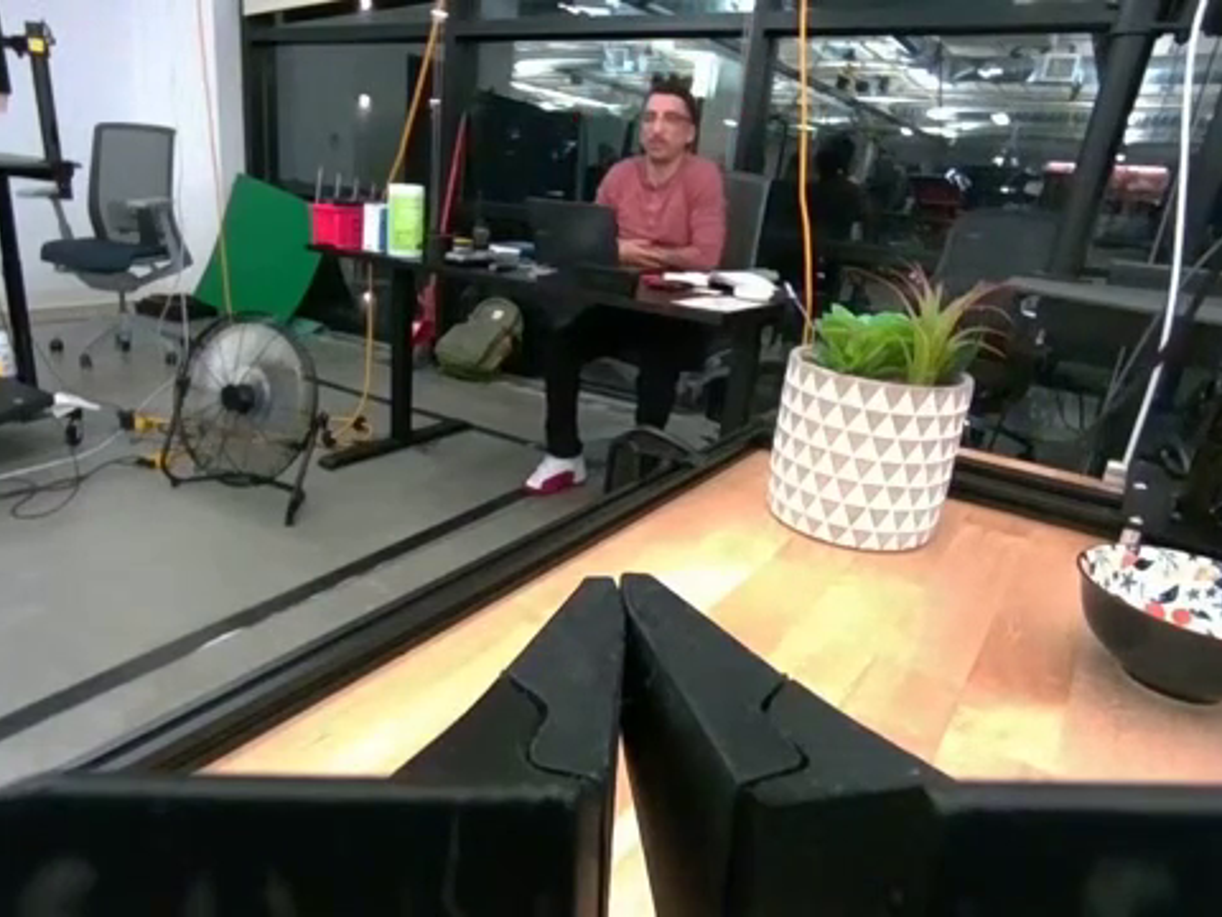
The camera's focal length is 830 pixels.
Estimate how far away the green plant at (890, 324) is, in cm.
57.8
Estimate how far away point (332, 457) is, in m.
2.905
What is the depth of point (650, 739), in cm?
8.3
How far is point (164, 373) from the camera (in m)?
3.610
